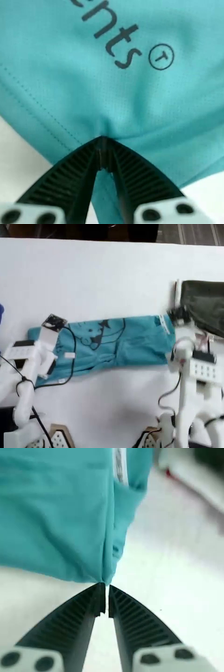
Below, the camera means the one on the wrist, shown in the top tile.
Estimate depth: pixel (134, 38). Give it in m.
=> roughly 0.109 metres
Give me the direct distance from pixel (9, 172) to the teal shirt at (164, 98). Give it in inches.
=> roughly 3.9 inches
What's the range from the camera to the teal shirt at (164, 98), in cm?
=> roughly 11.7 centimetres
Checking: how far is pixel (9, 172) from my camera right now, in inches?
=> roughly 4.9 inches
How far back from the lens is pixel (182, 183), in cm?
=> roughly 12.4 centimetres
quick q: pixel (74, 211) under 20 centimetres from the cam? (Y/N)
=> Y
